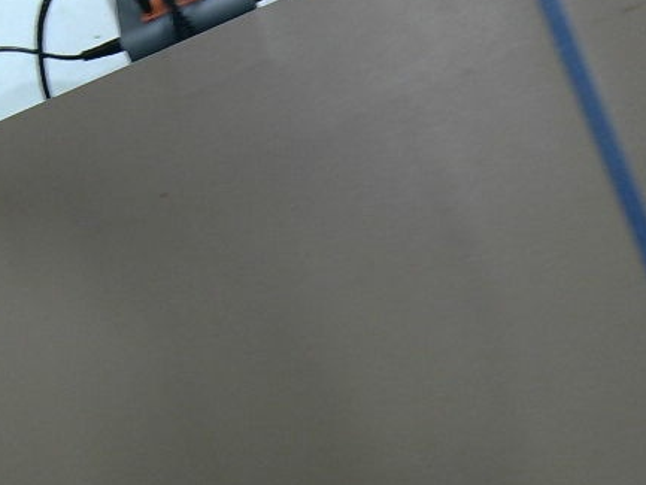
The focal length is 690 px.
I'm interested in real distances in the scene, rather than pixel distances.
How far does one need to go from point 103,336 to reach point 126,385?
0.095ft

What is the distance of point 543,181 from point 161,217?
19.3 centimetres

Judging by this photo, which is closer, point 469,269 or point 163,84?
point 469,269

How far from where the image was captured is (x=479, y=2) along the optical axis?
14.00 inches

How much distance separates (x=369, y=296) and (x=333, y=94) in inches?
4.18

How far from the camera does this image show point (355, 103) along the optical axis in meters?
0.36

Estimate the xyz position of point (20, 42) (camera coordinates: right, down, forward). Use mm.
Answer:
(-227, -150, 513)

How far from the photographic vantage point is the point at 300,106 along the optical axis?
361mm

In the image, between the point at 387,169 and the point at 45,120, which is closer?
the point at 387,169

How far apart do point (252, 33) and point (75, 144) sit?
4.52 inches

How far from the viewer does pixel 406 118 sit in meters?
0.35

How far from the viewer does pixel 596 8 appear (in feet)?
1.14

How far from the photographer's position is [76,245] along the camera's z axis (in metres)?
0.37

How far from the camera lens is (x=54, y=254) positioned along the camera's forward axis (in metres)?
0.37

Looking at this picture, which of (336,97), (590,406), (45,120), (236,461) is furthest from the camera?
(45,120)

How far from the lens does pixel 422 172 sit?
0.35 m

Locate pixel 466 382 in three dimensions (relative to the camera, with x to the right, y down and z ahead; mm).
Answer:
(67, 66, 325)

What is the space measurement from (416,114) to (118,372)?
202 mm

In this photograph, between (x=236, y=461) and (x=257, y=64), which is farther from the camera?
(x=257, y=64)

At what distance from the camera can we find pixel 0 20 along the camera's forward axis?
518 millimetres

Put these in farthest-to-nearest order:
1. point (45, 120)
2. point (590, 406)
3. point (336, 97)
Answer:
point (45, 120)
point (336, 97)
point (590, 406)

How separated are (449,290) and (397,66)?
0.385 ft

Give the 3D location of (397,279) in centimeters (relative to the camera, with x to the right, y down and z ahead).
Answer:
(3.6, 1.8, 33.9)
